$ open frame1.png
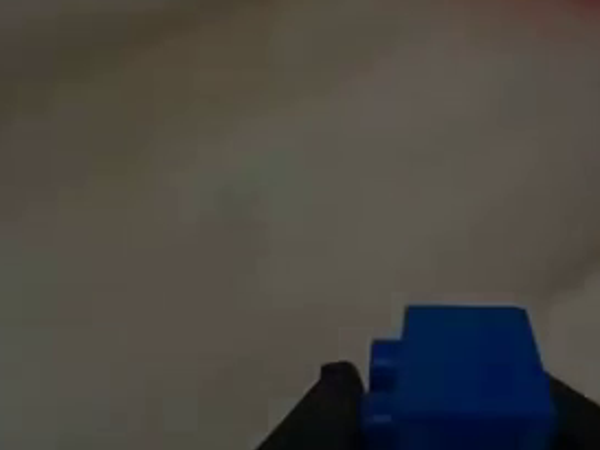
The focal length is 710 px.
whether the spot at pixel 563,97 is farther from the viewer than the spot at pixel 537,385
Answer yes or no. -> Yes
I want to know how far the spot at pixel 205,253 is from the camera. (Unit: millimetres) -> 216
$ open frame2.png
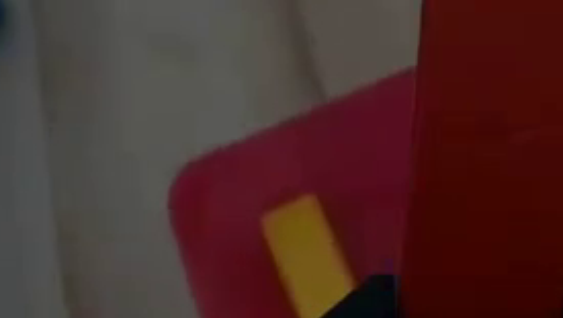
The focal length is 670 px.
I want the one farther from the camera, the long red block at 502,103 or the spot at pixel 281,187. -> spot at pixel 281,187
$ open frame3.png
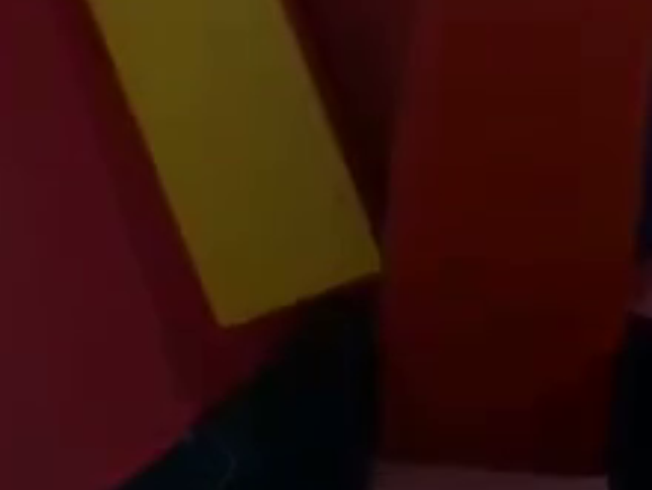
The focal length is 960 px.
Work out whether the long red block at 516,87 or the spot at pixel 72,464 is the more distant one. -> spot at pixel 72,464
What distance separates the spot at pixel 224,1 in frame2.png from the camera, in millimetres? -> 355
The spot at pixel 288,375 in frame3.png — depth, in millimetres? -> 88
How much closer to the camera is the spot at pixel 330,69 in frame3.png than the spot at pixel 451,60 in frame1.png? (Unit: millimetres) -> 101
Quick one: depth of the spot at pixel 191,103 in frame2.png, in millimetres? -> 339
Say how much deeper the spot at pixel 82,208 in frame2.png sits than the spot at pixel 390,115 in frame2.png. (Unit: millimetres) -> 79
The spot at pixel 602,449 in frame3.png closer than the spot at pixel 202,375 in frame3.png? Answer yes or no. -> Yes
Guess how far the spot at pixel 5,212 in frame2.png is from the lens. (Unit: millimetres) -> 346
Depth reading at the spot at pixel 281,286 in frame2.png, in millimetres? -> 278
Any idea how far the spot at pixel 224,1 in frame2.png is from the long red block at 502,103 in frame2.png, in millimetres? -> 282
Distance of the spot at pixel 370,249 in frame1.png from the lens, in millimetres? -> 228
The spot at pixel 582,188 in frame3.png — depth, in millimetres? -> 92
